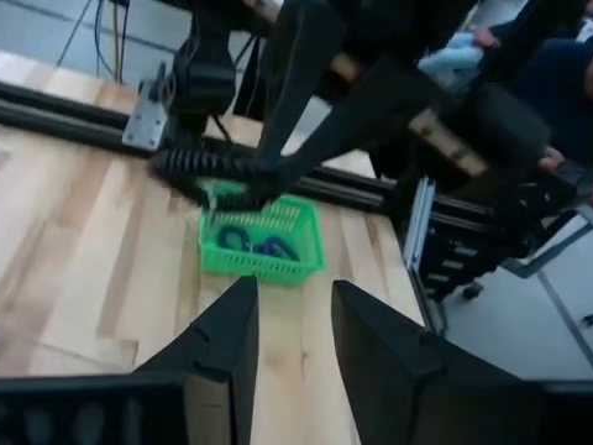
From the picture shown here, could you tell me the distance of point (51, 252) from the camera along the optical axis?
0.413 metres

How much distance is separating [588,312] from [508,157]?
2613mm

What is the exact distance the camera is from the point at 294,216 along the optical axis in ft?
1.823

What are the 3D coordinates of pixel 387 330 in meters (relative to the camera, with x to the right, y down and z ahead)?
(0.017, 0.020, 0.077)

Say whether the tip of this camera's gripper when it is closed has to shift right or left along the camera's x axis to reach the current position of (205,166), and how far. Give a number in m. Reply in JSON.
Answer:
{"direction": "left", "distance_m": 0.033}

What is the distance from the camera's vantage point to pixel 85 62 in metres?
2.223

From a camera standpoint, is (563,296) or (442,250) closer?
(442,250)

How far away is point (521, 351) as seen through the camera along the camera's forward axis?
1.864 m

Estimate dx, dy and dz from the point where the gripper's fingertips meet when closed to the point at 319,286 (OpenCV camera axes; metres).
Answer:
(0.028, 0.063, 0.420)

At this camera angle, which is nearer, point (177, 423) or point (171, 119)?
point (177, 423)

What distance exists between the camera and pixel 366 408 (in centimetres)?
8.3

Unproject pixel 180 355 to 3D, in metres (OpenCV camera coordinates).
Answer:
(-0.019, 0.022, 0.063)

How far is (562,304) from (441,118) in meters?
2.494

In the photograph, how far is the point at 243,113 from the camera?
84.1 cm

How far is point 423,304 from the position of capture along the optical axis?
1.911 feet

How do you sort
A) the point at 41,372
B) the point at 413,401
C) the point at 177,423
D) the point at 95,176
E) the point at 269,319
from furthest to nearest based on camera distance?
the point at 95,176
the point at 269,319
the point at 41,372
the point at 413,401
the point at 177,423

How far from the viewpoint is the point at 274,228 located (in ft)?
1.835

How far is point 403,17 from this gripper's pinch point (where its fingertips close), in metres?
0.137

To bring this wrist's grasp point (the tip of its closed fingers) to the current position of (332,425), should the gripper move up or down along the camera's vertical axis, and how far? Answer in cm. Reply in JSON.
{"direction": "down", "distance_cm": 18.6}

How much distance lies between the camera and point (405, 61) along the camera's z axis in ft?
0.615

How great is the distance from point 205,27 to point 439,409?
1.627ft

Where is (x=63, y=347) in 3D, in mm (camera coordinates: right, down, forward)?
(-218, 117, 354)

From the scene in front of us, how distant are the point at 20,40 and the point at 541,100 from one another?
2.570 meters

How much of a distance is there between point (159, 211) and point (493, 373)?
49.7 cm

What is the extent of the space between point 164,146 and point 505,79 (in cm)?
45.1

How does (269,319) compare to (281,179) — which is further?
(269,319)

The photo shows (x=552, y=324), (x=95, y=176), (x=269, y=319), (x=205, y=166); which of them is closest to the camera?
(x=205, y=166)
